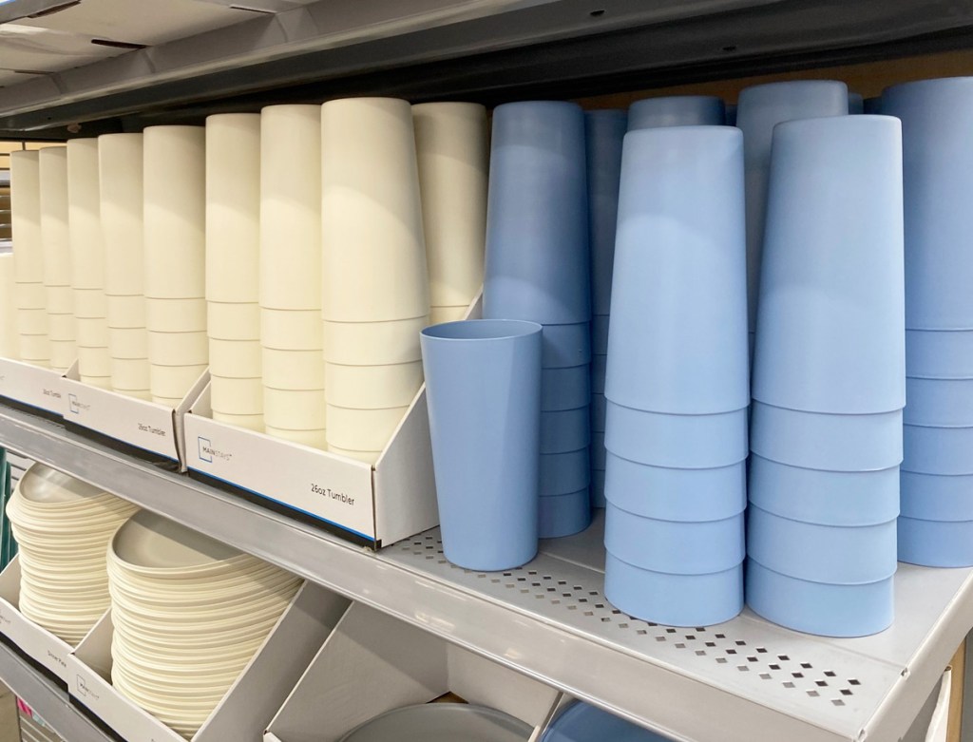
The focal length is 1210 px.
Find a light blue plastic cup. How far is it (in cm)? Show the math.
Pixel: (834, 271)
Edge pixels: (828, 410), (843, 116)
Span in the image = √((843 - 828)² + (410 - 116)²) = 294 px
Actual span ≈ 17.5 cm
Depth = focal length × actual span / span in the image = 1210 × 17.5 / 294 = 72.0 cm
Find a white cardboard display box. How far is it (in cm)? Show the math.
Pixel: (324, 475)
Edge pixels: (187, 454), (435, 492)
Span in the image = √((435 - 187)² + (492 - 454)²) = 251 px
Actual span ≈ 19.0 cm
Depth = focal length × actual span / span in the image = 1210 × 19.0 / 251 = 91.6 cm
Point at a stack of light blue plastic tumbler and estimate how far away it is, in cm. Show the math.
Pixel: (829, 377)
Edge pixels: (818, 630), (842, 85)
Span in the image = √((842 - 818)² + (630 - 85)²) = 546 px
Actual span ≈ 32.9 cm
Depth = focal length × actual span / span in the image = 1210 × 32.9 / 546 = 72.9 cm
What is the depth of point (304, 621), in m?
1.111
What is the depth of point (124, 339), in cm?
115.3
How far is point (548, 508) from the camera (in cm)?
89.7
